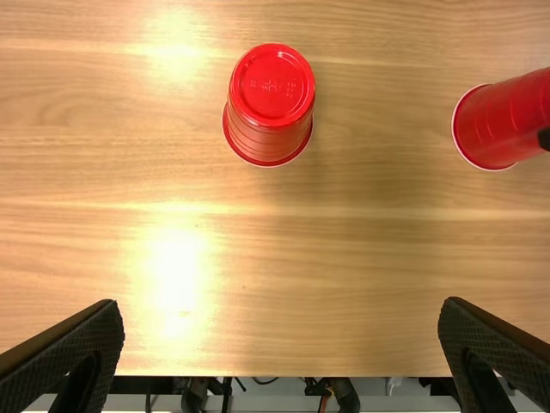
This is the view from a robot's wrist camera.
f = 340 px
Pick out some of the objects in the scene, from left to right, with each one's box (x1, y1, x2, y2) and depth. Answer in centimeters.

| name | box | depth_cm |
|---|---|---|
| red plastic cup | [223, 44, 315, 167] | 24.5 |
| red plastic cup | [452, 68, 550, 171] | 31.7 |

